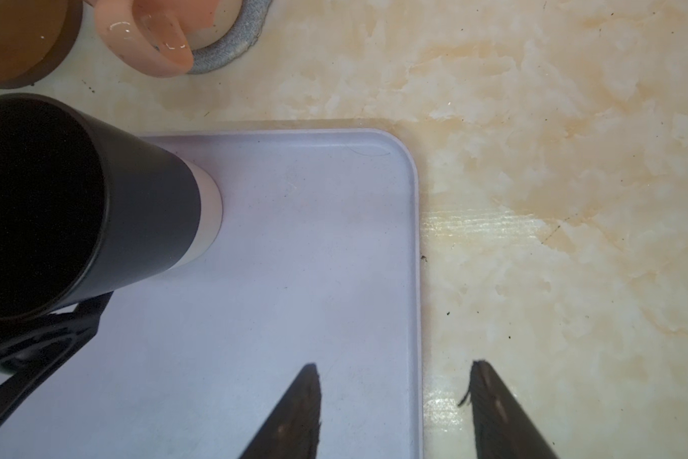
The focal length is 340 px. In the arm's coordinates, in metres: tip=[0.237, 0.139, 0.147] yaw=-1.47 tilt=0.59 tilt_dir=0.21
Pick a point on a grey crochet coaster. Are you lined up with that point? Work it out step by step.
Grey crochet coaster: at (251, 4)
Spot straight below the gripper: (404, 294)
Offset right in the picture ≈ -0.111 m
Offset up in the picture ≈ 0.194 m
Picture right, in the arm's axes = (cos(yaw), sin(yaw)) = (cos(-1.47), sin(-1.47)) = (0.101, -0.995)
Picture up, in the arm's axes = (-sin(yaw), cos(yaw)) = (0.995, 0.101)
Move = offset right × picture right + offset up × picture up = -0.111 × (0.101, -0.995) + 0.194 × (0.995, 0.101) = (0.182, 0.130) m
Target = tip + move = (0.237, 0.139) + (0.182, 0.130) = (0.419, 0.269) m
Distance to move = √(0.182² + 0.130²) = 0.224 m
Lined up (within 0.02 m)? 0.224 ≥ 0.02, so no
